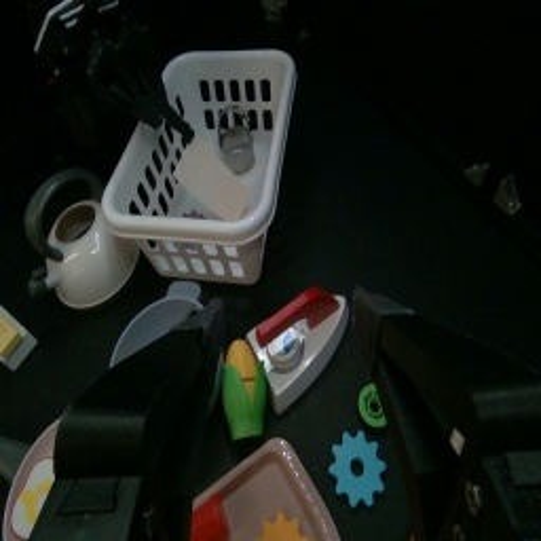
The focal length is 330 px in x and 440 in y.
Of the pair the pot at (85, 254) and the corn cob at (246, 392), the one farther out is the pot.
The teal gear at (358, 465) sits 31.5 centimetres from the camera.
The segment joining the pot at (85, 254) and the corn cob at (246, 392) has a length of 23.8 centimetres.
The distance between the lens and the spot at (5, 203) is 55.8 centimetres.
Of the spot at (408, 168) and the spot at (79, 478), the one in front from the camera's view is the spot at (79, 478).
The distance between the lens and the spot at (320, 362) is 35.3 centimetres.
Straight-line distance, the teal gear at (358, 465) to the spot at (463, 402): 27.1 centimetres.
